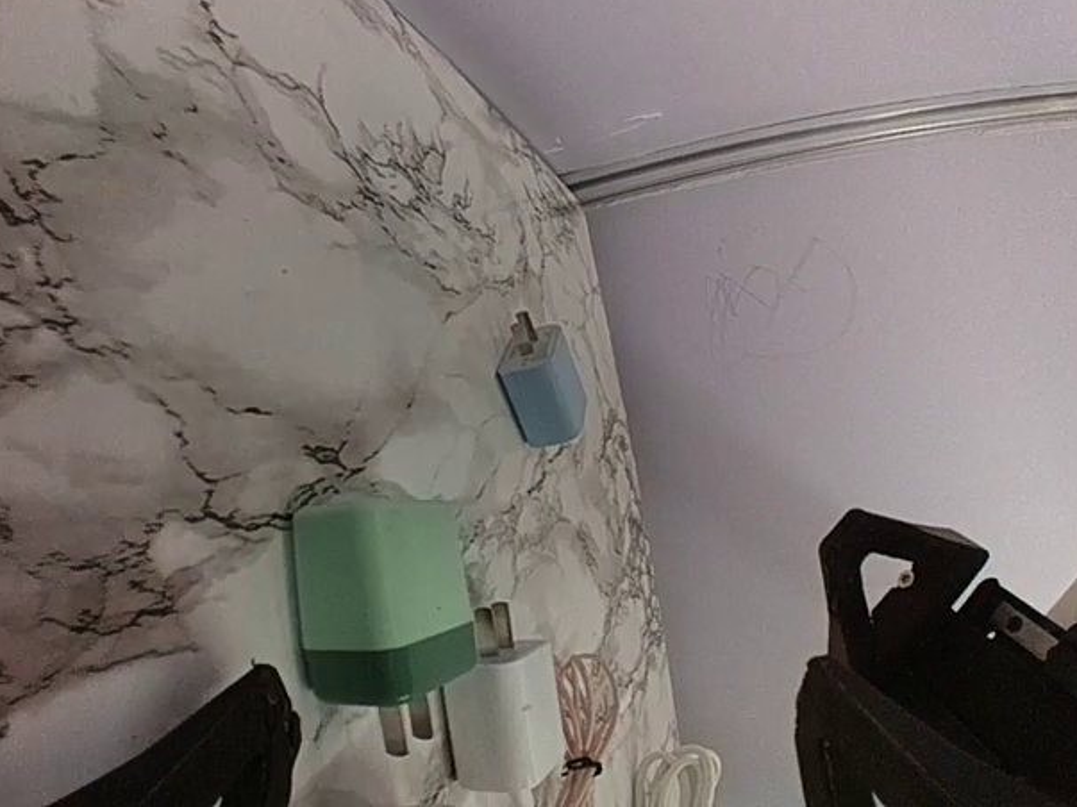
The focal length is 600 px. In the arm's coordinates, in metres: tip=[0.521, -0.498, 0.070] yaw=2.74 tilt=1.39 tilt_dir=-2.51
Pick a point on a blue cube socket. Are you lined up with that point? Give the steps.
Blue cube socket: at (536, 370)
Going straight down, the gripper lands at: (281, 694)
Offset right in the image ≈ 0.099 m
Offset up in the image ≈ 0.144 m
Image right, in the arm's axes = (cos(yaw), sin(yaw)) = (cos(2.74), sin(2.74)) = (-0.920, 0.391)
Image up, in the arm's axes = (-sin(yaw), cos(yaw)) = (-0.391, -0.920)
Move = offset right · image right + offset up · image up = 0.099 · (-0.920, 0.391) + 0.144 · (-0.391, -0.920) = (-0.147, -0.094) m
Target = tip + move = (0.521, -0.498) + (-0.147, -0.094) = (0.374, -0.592) m
Length of the move = √((-0.147)² + (-0.094)²) = 0.174 m
Lined up (within 0.02 m)? 0.174 ≥ 0.02, so no
